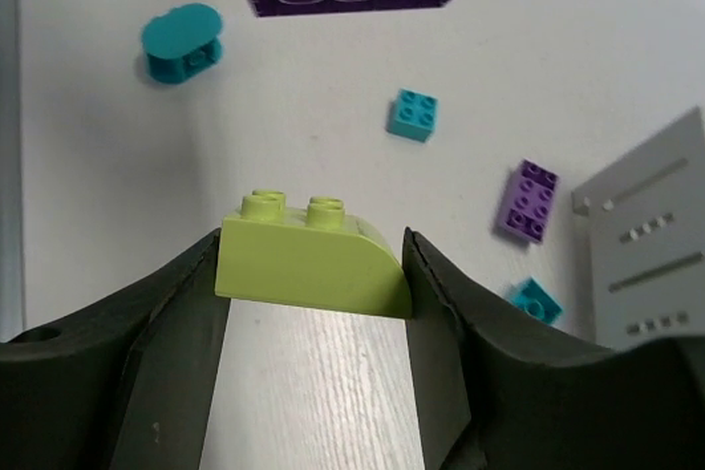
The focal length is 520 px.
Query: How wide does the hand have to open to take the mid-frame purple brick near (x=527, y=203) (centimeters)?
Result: 3.5
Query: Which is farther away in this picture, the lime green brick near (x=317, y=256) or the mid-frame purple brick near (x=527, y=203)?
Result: mid-frame purple brick
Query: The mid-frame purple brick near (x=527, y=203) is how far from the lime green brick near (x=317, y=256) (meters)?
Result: 0.303
